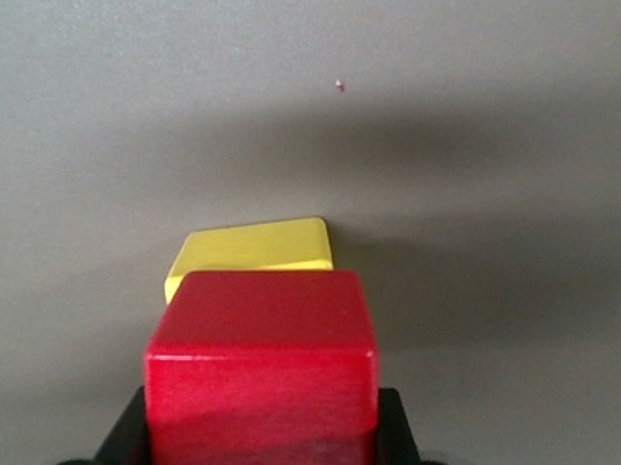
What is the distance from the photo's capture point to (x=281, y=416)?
0.449 feet

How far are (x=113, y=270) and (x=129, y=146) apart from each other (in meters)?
0.046

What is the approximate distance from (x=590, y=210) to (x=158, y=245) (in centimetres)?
15.7

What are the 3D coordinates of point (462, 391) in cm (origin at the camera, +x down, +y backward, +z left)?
(6.1, -24.2, -5.9)

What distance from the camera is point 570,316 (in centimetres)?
23.5

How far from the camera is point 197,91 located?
8.10 inches

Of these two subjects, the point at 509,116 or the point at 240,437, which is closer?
the point at 240,437

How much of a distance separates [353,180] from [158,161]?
0.068m

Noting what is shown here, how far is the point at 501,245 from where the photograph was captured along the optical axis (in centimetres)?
22.6

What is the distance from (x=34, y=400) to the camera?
23.8 cm

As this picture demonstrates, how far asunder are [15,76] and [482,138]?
16.1 centimetres

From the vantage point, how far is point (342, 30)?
20.2 centimetres

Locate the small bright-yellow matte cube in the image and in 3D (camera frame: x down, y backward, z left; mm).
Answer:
[254,249], at (5, -198, 18)

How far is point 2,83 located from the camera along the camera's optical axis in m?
0.203

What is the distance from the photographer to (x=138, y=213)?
218 millimetres

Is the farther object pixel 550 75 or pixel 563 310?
pixel 563 310

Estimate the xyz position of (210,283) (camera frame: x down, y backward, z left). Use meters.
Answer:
(0.014, -0.168, 0.027)

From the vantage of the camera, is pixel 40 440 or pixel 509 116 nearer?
pixel 509 116

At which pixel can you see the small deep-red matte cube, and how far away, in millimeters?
[261, 403], 136 millimeters
